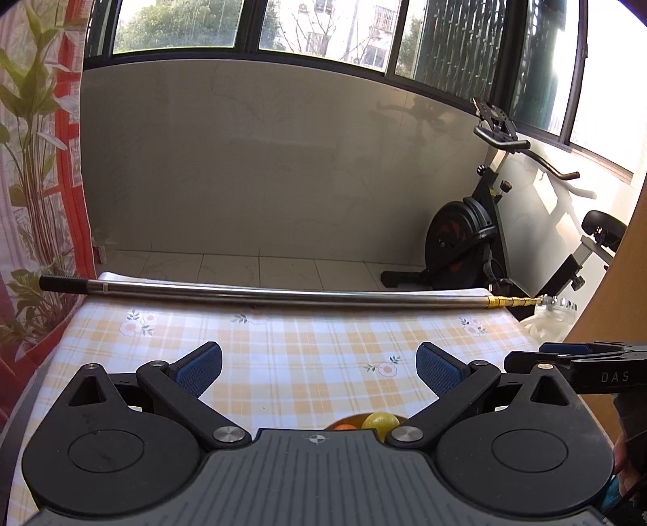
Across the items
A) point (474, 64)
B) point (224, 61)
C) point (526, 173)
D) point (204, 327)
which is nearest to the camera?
point (204, 327)

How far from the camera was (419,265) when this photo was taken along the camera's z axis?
1818 mm

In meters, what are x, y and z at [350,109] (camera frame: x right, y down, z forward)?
(0.151, -0.760, 1.256)

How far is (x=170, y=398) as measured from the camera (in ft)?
0.236

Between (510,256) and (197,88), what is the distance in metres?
1.687

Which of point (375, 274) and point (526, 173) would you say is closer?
point (526, 173)

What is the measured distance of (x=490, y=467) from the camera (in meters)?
0.044

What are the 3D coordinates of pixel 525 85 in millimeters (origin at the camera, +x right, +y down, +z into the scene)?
(1274, -1152, 1258)

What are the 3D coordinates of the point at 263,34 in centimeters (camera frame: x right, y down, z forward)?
(-26.6, -115.5, 111.0)

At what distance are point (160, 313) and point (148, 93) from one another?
1165mm

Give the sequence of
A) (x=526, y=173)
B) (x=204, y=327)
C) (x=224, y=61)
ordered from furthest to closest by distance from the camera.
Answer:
(x=526, y=173), (x=224, y=61), (x=204, y=327)

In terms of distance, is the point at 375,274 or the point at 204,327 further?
the point at 375,274

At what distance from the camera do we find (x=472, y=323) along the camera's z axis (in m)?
0.578

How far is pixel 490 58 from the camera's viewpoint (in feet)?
4.245

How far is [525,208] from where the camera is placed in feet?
4.004

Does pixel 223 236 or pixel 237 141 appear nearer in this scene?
pixel 237 141

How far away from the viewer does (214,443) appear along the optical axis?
5.7 cm

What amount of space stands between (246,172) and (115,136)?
692 mm

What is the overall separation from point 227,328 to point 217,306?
0.187ft

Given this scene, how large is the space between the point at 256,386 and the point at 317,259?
1.316m

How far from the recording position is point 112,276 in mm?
506

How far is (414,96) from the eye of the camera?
1.255 meters

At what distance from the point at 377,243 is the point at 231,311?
4.268ft
